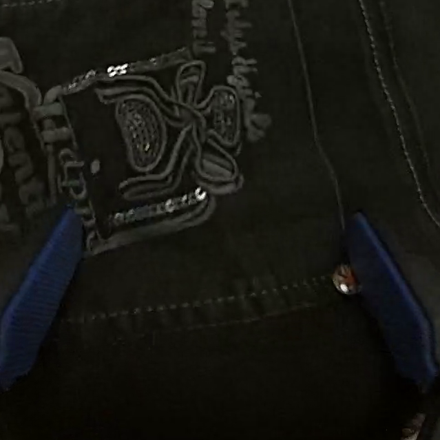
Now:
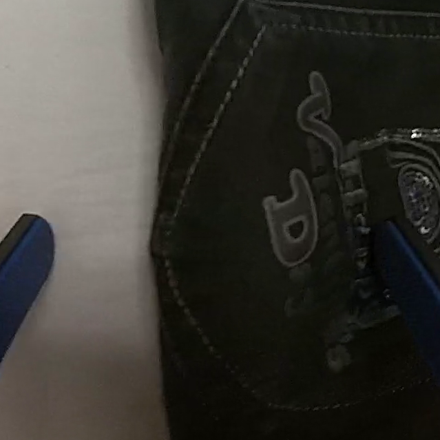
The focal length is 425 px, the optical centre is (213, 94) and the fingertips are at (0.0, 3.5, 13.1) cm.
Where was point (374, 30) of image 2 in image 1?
out of view
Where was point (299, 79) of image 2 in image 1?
out of view
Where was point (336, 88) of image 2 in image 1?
[30, 46]
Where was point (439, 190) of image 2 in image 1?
[158, 112]
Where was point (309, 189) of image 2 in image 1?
out of view
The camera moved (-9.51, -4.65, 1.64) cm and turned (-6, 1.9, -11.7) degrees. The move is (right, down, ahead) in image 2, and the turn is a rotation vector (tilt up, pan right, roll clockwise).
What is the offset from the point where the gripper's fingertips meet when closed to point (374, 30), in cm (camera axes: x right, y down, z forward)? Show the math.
In image 1: out of view, so can't triangulate
Depth by eye ~ 12.9 cm
Right of the camera ~ 5.2 cm
Down from the camera ~ -2.1 cm
From the fingertips = (right, down, depth) - fingertips = (5.2, -2.1, 12.9) - (0.0, 3.5, 13.1) = (5.2, -5.6, -0.2) cm
Would closing now pinch that exact spot? no
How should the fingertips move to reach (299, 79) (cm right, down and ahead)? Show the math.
In image 1: out of view, so can't triangulate
Depth by eye ~ 11.8 cm
Right of the camera = (x - centre x) * depth / focal length = (299 - 213) * 11.8 / 425 = 2.4 cm
Down from the camera = (y - centre y) * depth / focal length = (79 - 94) * 11.8 / 425 = -0.4 cm
From the fingertips = (right, down, depth) - fingertips = (2.4, -0.4, 11.8) - (0.0, 3.5, 13.1) = (2.4, -3.9, -1.3) cm
Would closing now pinch that exact spot? no
